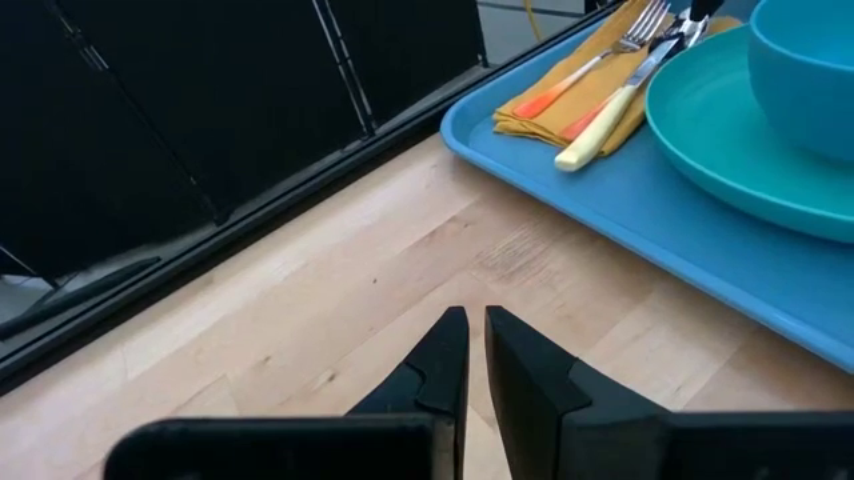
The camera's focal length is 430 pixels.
Move the end effector until it points at the yellow handle @ (585,146) — how far in each direction, sideways and vertical? A rough figure will do.
Right by 10cm, up by 2cm.
Tell me whether the yellow-orange napkin @ (609,75) sits left of the fingers.
No.
How far forward of the tool tip is the yellow-orange napkin @ (609,75), along the tool axis? A rough figure will do.
32cm.
